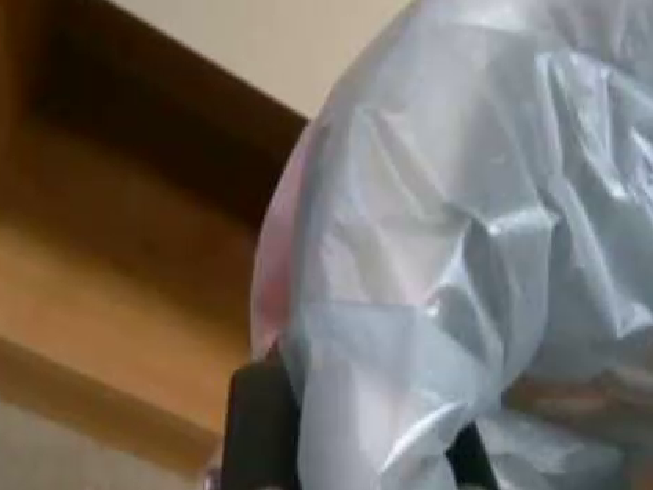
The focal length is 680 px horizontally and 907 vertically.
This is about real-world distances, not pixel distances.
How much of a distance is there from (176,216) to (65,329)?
15.3 cm

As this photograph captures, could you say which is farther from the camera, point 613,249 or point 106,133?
point 106,133

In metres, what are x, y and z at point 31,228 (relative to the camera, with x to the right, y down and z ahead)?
(-0.224, -0.010, 0.498)

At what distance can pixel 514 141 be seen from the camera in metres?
0.113

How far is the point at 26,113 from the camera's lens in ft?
1.852

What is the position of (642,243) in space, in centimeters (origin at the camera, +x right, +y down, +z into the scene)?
(5.3, 0.0, 12.0)

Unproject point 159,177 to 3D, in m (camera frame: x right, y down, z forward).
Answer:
(-0.152, -0.046, 0.613)

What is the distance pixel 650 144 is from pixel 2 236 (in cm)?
46.3

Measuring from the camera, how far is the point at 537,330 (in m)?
0.120

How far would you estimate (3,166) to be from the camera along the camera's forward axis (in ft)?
1.695

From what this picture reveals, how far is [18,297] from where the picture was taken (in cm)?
45.9

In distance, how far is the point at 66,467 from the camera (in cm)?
47.8

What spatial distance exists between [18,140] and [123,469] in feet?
0.722

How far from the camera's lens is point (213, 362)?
0.525 meters

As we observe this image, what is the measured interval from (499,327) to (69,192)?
49.0 centimetres

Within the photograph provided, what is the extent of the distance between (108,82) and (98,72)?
12 mm

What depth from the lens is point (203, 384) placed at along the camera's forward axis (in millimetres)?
507

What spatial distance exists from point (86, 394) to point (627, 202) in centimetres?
43.1

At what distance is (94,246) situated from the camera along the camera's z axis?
52.4cm

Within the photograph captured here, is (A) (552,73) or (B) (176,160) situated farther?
(B) (176,160)
